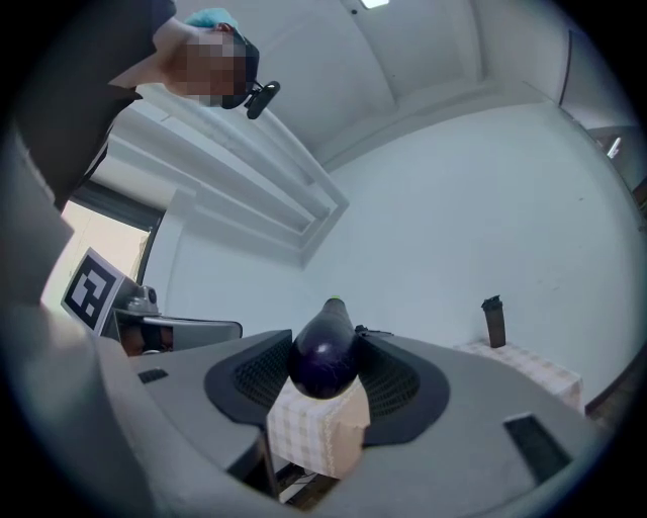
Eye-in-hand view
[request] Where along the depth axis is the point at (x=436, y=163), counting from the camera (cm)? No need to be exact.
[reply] Roughly 79 centimeters.
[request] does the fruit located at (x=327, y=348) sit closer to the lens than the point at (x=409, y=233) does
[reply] Yep.
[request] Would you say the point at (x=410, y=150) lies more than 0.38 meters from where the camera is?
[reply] Yep.
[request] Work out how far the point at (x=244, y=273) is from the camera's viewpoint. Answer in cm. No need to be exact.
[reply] Roughly 83 centimeters.
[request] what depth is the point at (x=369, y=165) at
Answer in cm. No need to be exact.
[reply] Roughly 111 centimeters.
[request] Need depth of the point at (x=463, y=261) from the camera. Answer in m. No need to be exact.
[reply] Roughly 0.61 meters.
